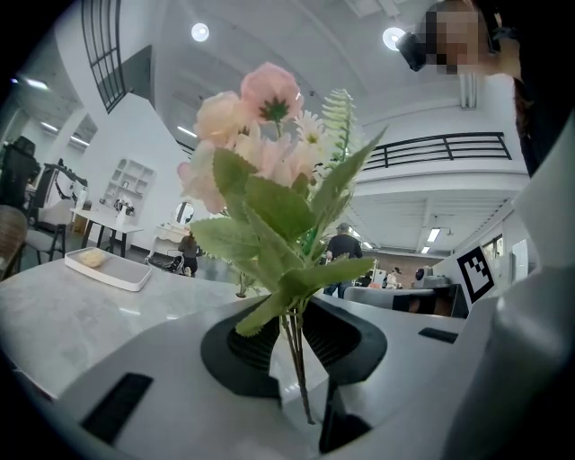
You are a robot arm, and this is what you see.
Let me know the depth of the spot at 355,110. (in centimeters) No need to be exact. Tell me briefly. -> Estimated at 324 cm.
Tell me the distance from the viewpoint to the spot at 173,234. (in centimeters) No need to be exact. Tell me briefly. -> Maybe 250 cm.
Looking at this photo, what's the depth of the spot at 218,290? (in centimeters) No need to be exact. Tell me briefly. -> Depth: 57 cm.
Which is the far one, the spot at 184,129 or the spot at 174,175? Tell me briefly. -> The spot at 184,129, I'd say.
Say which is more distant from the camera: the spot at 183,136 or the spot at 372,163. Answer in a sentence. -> The spot at 183,136, it's more distant.
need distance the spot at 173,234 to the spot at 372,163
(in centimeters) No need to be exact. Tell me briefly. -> Approximately 469 cm.
